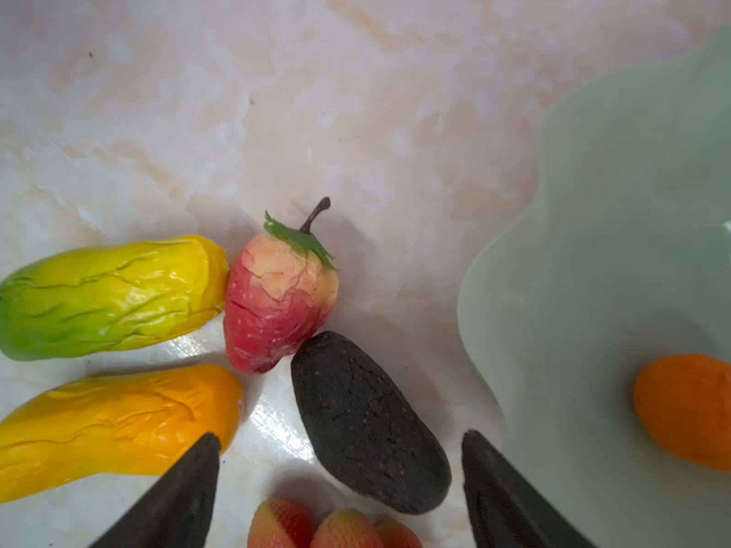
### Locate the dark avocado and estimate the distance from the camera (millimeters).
(367, 423), 132 mm

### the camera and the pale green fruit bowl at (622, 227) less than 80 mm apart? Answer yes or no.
no

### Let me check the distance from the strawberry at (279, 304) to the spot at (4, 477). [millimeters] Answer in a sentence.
From the strawberry at (279, 304) to the spot at (4, 477) it is 144 mm.

